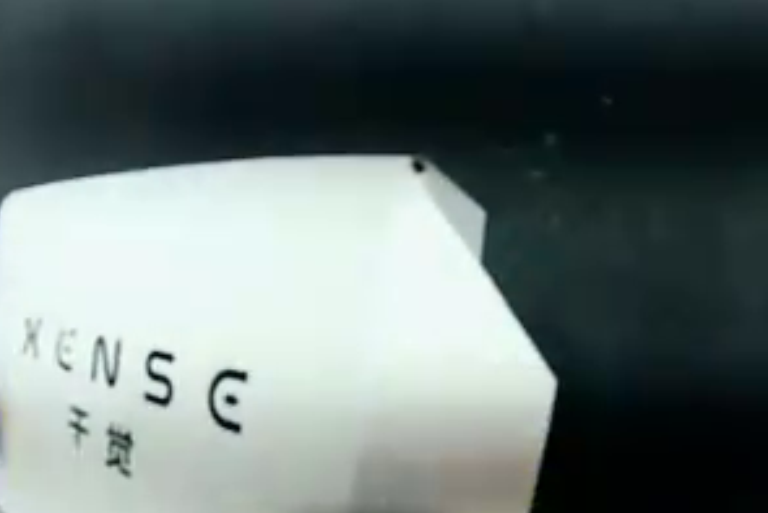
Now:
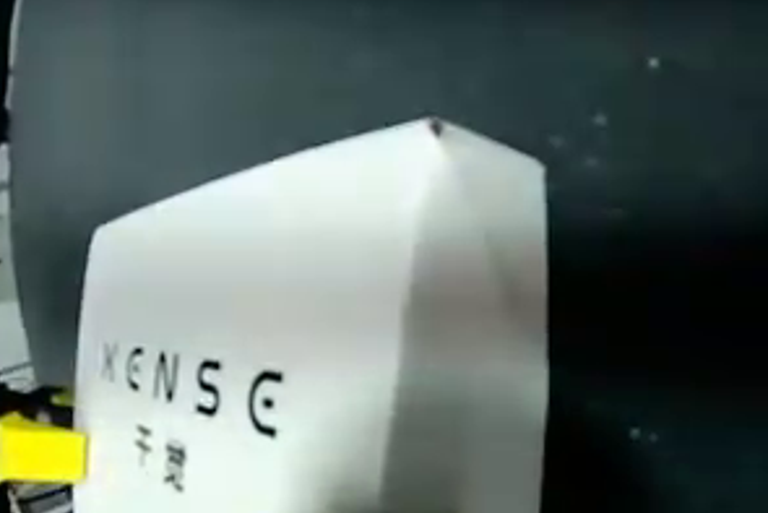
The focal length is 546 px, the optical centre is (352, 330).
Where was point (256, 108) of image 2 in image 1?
[208, 104]
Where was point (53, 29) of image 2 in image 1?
out of view
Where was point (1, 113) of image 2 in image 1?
out of view
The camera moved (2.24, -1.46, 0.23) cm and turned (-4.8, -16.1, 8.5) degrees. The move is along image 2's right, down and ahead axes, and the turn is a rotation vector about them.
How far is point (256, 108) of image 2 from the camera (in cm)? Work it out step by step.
In image 1: (208, 104)
Lens distortion: too large to triangulate
Depth by eye: about 19.7 cm
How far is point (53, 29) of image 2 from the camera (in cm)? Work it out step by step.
In image 1: out of view, so can't triangulate
Depth by eye: about 41.3 cm
